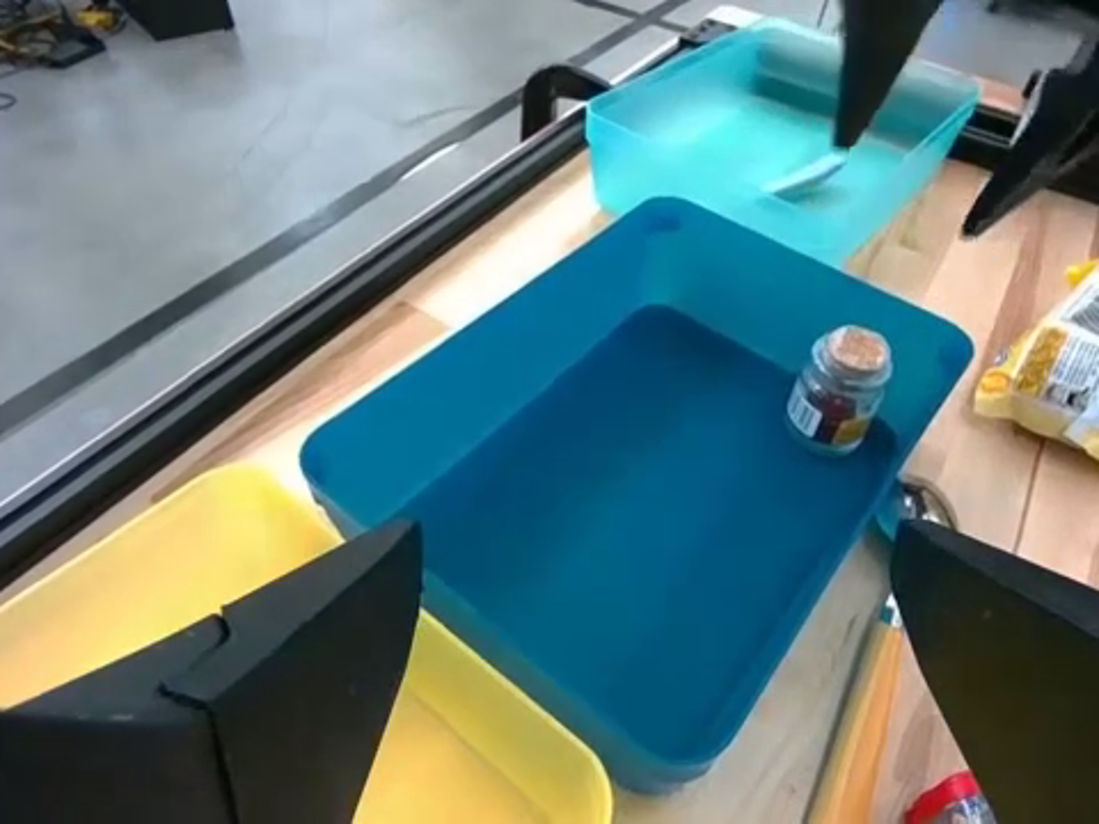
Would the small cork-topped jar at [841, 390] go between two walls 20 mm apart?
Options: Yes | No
No
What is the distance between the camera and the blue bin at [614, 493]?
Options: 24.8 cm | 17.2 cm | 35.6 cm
35.6 cm
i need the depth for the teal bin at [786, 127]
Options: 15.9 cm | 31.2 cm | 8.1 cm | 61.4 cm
61.4 cm
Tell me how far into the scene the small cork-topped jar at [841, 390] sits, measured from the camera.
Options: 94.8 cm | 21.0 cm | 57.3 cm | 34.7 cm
34.7 cm
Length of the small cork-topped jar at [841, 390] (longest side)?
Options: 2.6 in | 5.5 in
2.6 in
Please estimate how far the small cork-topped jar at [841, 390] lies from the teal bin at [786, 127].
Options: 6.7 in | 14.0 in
14.0 in
